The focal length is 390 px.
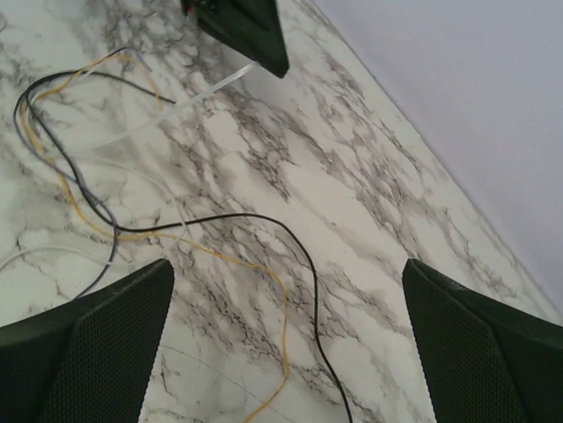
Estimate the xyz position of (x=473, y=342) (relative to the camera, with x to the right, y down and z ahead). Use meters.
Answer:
(0.047, 0.032, 0.093)

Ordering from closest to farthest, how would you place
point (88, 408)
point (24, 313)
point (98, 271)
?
point (88, 408) < point (24, 313) < point (98, 271)

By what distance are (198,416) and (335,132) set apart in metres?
0.369

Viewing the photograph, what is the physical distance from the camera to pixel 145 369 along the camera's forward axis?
12.5cm

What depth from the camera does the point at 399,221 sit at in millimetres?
477

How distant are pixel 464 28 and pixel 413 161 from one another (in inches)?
8.28

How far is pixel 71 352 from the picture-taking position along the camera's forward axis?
84 mm

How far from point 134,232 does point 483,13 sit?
0.550 meters

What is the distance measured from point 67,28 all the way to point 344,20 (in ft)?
1.558

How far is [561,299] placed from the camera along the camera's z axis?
22.37 inches

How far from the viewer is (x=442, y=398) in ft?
0.369

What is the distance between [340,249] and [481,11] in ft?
1.366

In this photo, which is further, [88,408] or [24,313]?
[24,313]

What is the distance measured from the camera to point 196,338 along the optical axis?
0.287 m

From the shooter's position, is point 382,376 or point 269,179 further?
point 269,179

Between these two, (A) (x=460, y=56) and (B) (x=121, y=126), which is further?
(A) (x=460, y=56)

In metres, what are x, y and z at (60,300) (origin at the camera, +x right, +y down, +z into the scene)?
(-0.145, 0.058, 0.259)

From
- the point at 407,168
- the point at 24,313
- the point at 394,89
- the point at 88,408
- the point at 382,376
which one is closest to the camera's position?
the point at 88,408

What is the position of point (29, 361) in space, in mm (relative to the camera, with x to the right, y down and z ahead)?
(-46, 27, 71)

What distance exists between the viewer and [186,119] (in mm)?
400

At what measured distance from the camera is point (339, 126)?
20.63 inches

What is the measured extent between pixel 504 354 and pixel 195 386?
0.235 meters

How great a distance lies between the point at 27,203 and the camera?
283 millimetres
